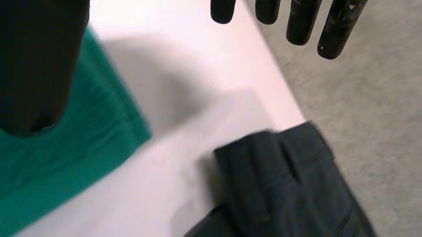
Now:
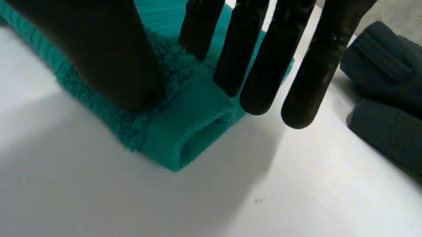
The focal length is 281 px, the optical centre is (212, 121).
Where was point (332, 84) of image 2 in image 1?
[192, 178]
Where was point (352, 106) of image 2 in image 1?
[204, 214]
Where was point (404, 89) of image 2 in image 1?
[254, 234]
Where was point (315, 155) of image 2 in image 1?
out of view
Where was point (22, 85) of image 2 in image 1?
out of view
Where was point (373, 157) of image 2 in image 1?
out of view
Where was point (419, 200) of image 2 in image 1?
out of view
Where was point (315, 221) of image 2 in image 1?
out of view
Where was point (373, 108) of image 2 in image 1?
out of view
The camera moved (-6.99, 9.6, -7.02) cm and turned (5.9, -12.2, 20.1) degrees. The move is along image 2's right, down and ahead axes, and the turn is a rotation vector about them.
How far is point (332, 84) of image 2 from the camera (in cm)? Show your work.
Same point in image 1: (192, 178)
Lens distortion: small
With the camera's turn undone = (192, 178) rotated by (-5.9, 12.2, -20.1) degrees = (278, 202)
Disparity in y = 202 − 84 = 118 px
Pixels from centre = 202 − 121 = 81 px
Depth = (focal length × move down − pixels from centre × move ahead) / disparity = (281 × 9.6 − 81 × (-7.02)) / 118 = (2697.6 − (-568.62)) / 118 = 3266.22 / 118 = 27.7 cm
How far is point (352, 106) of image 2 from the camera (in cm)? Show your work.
Same point in image 1: (204, 214)
Lens distortion: small
With the camera's turn undone = (204, 214) rotated by (-5.9, 12.2, -20.1) degrees = (305, 236)
Disparity in y = 236 − 106 = 130 px
Pixels from centre = 236 − 121 = 115 px
Depth = (focal length × move down − pixels from centre × move ahead) / disparity = (281 × 9.6 − 115 × (-7.02)) / 130 = (2697.6 − (-807.3)) / 130 = 3504.9 / 130 = 27.0 cm
